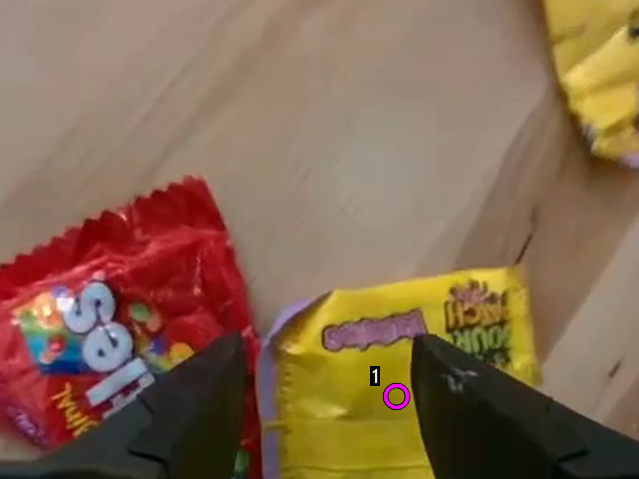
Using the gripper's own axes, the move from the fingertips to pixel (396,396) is 1.3 centimetres right, 0.8 centimetres down and 0.1 centimetres back.
